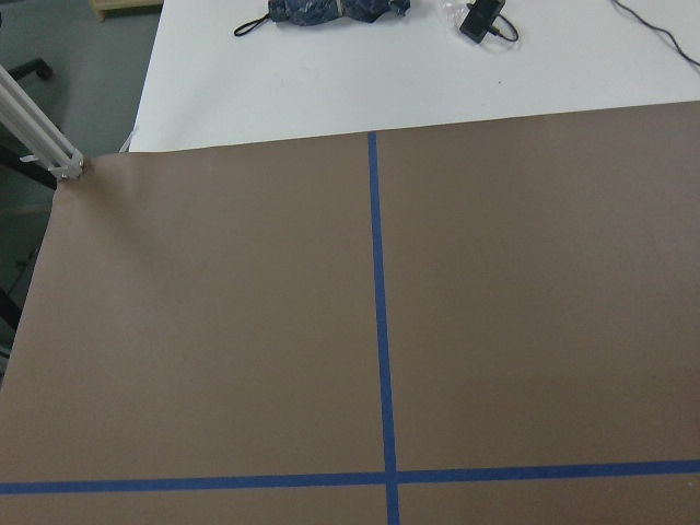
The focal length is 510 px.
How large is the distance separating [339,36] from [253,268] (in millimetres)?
338

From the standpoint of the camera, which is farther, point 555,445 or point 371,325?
point 371,325

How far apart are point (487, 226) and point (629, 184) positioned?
14.6cm

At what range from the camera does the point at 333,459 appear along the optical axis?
0.436m

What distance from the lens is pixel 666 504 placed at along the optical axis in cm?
39.4

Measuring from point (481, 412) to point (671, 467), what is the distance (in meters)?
0.151

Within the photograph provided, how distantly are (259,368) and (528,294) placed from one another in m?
0.258

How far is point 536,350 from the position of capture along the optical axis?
17.75 inches

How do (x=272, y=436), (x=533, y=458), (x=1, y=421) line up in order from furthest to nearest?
(x=1, y=421) > (x=272, y=436) > (x=533, y=458)

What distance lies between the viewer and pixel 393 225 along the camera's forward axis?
1.679ft

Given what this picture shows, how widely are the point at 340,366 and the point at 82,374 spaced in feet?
0.823

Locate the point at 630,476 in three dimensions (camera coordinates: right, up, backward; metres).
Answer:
(0.224, -0.169, -0.405)

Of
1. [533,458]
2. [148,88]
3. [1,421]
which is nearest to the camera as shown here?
[533,458]

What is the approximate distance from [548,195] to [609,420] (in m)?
0.216

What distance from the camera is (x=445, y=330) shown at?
1.530 feet

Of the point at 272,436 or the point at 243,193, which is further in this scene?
the point at 243,193

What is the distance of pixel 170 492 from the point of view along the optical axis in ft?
1.448

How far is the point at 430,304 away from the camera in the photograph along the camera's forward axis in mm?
477

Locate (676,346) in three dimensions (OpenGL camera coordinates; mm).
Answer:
(282, -70, -438)

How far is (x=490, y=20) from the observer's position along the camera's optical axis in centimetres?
62.8

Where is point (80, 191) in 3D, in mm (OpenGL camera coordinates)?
(-304, 83, -571)

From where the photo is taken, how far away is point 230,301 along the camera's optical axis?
0.501m
